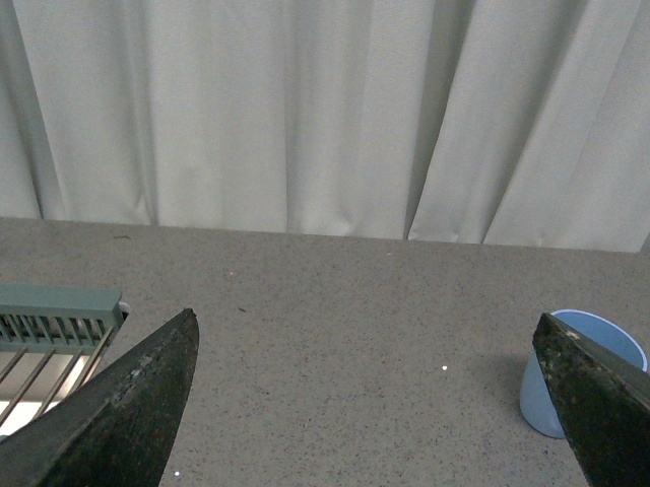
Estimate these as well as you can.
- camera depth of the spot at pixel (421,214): 63.3 centimetres
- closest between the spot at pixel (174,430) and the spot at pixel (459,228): the spot at pixel (174,430)
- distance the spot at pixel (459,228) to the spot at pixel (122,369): 64.1 centimetres
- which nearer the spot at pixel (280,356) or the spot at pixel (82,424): the spot at pixel (82,424)
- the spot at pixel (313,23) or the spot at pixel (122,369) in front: the spot at pixel (122,369)
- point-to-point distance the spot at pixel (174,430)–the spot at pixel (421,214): 58.3 centimetres
